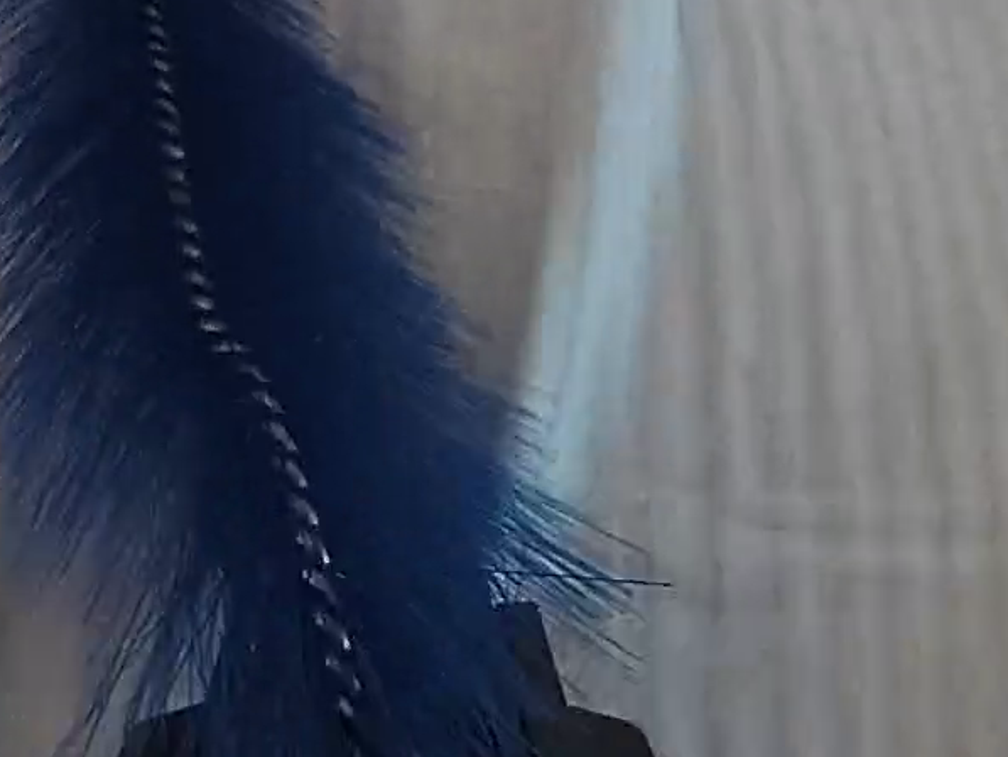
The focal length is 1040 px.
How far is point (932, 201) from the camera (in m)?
0.12
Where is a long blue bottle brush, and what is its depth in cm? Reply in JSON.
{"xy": [139, 78], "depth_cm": 12.6}
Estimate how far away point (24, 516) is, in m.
0.12
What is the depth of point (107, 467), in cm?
11.2
